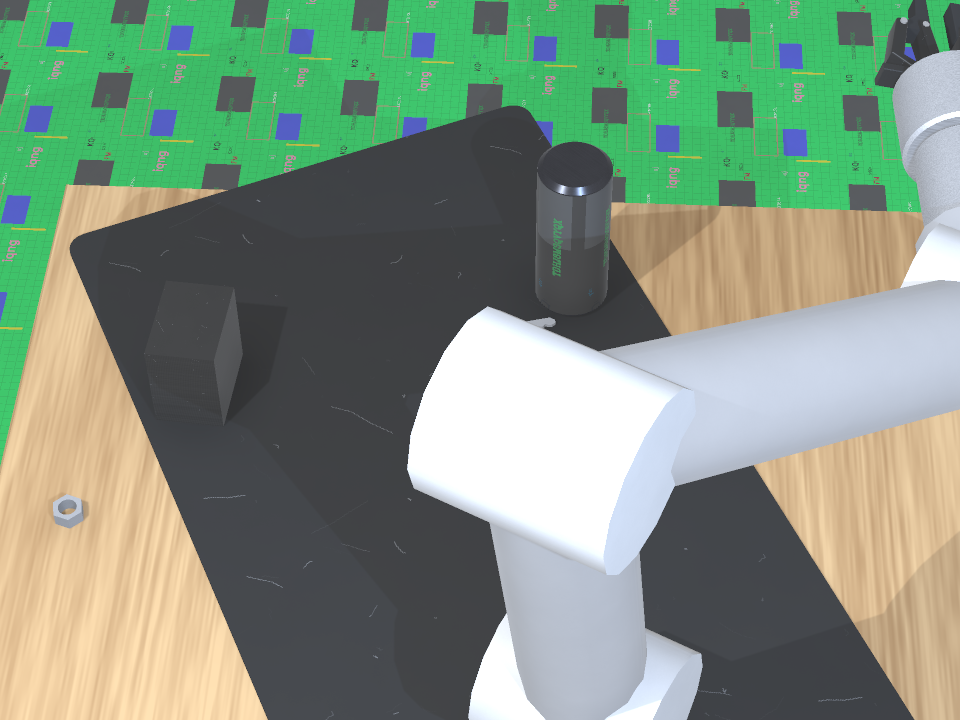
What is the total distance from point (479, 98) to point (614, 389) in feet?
6.767

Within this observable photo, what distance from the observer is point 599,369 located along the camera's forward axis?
1090 mm

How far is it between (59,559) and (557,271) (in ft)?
1.329

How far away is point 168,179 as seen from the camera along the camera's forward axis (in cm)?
301.6

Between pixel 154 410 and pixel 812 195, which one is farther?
pixel 812 195

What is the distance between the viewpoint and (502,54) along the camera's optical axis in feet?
10.380

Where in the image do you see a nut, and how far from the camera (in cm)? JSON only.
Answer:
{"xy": [65, 505], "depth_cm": 160.0}

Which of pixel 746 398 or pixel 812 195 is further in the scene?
pixel 812 195

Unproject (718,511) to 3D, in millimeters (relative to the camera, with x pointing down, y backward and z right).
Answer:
(104, -1594, 163)

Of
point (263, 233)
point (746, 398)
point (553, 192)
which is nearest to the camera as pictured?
point (746, 398)

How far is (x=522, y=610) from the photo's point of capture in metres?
1.220

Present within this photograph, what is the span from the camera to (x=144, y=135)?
306.8 centimetres

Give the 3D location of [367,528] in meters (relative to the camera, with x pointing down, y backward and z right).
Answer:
(0.115, -1.588, -0.077)

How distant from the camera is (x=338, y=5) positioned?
3231mm

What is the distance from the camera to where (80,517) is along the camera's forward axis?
5.222ft

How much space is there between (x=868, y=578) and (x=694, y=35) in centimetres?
172.9

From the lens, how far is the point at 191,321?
5.293ft

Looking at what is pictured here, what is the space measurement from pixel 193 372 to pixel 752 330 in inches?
21.01
